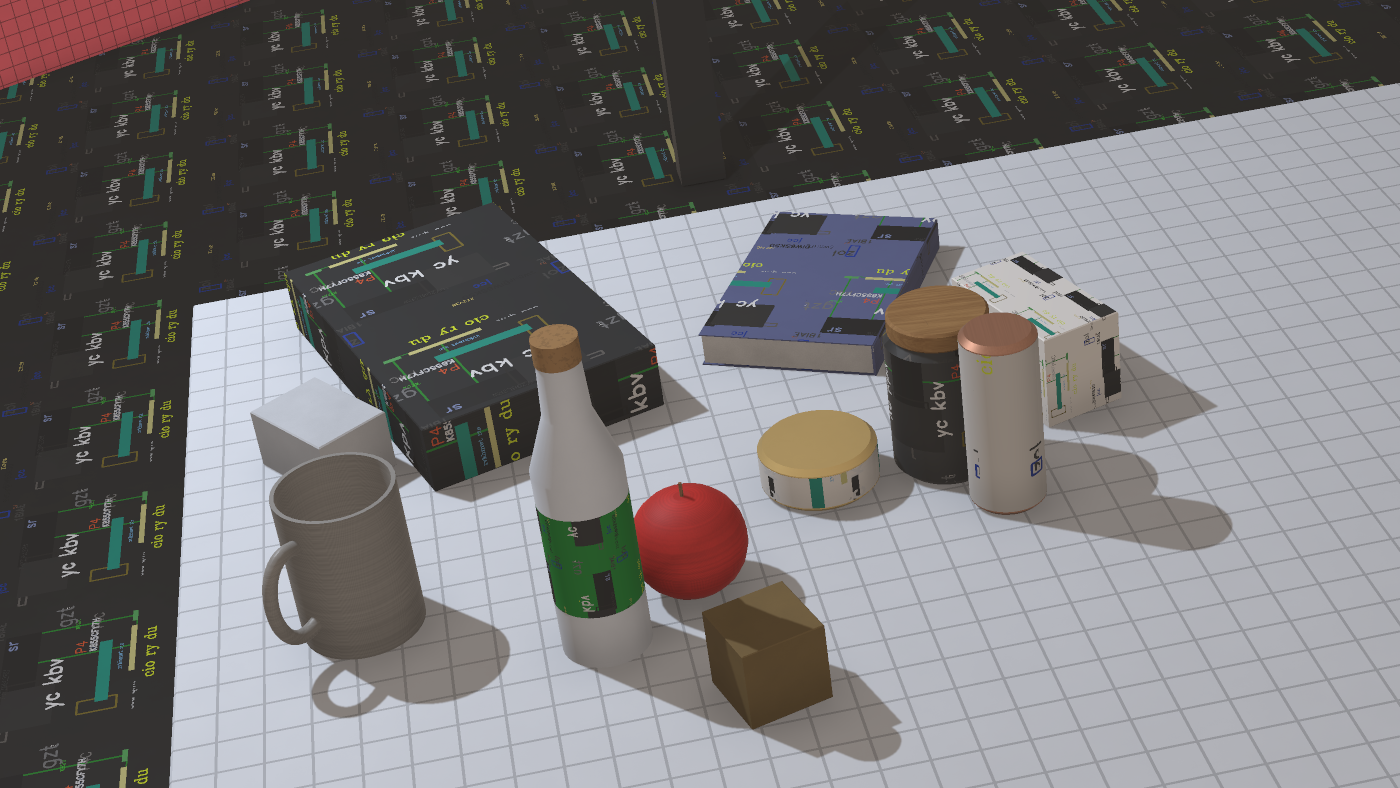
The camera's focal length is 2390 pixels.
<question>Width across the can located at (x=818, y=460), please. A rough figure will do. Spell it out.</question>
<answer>eight centimetres</answer>
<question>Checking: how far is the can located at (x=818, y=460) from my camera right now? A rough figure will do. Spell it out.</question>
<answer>one hundred sixty-six centimetres</answer>
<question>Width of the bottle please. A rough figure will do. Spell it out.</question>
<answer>six centimetres</answer>
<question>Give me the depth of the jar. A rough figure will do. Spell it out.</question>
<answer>one hundred sixty-three centimetres</answer>
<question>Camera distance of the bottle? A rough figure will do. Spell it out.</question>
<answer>one hundred forty-eight centimetres</answer>
